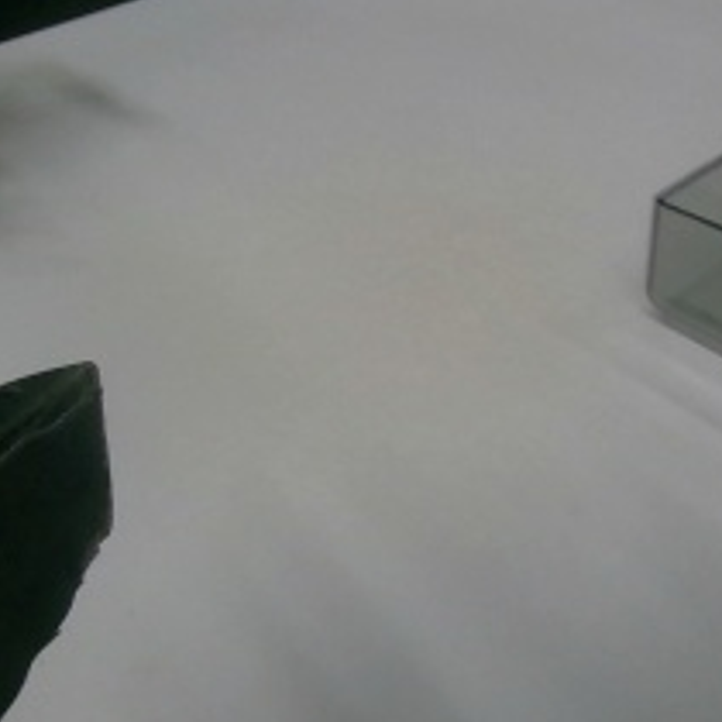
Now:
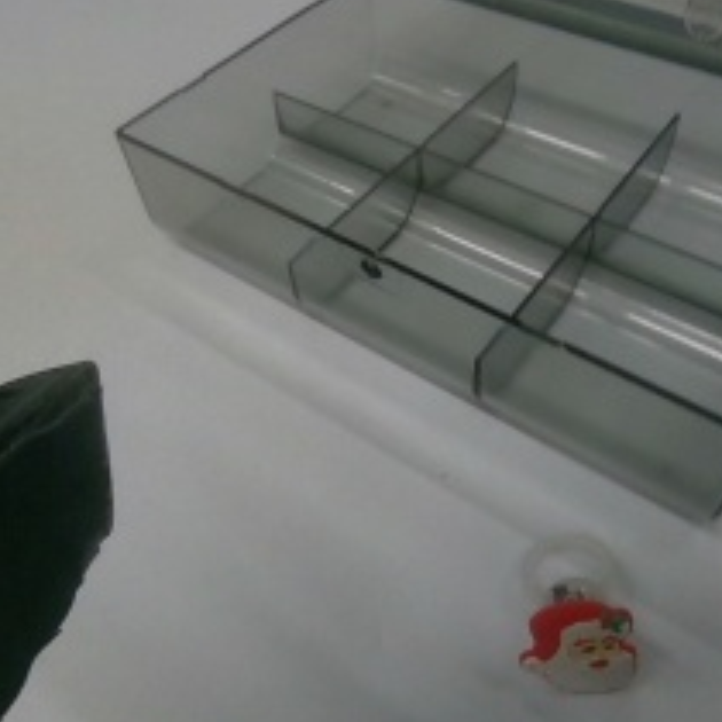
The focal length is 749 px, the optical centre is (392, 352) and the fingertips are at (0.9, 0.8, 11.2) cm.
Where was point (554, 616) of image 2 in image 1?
out of view
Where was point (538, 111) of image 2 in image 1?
out of view
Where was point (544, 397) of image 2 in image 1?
out of view
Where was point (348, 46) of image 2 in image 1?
out of view
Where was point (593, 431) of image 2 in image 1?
out of view
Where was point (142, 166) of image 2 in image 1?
[675, 235]
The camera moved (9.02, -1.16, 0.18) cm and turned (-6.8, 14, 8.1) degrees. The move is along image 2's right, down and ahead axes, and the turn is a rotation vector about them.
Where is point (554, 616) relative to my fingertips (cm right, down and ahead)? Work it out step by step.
In image 1: out of view, so can't triangulate
Depth by eye ≈ 14.2 cm
Right of the camera = (x − centre x) × depth / focal length = (554 − 392) × 14.2 / 749 = 3.1 cm
Down from the camera = (y − centre y) × depth / focal length = (616 − 352) × 14.2 / 749 = 5.0 cm
From the fingertips = (right, down, depth) − fingertips = (3.1, 5.0, 14.2) − (0.9, 0.8, 11.2) = (2.2, 4.2, 3.0) cm
If I closed now, would that point be between the fingertips? no
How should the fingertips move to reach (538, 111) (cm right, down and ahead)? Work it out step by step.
In image 1: out of view, so can't triangulate
Depth by eye ≈ 26.7 cm
Right of the camera = (x − centre x) × depth / focal length = (538 − 392) × 26.7 / 749 = 5.2 cm
Down from the camera = (y − centre y) × depth / focal length = (111 − 352) × 26.7 / 749 = -8.6 cm
From the fingertips = (right, down, depth) − fingertips = (5.2, -8.6, 26.7) − (0.9, 0.8, 11.2) = (4.3, -9.4, 15.5) cm
If I closed now, would that point be between the fingertips? no
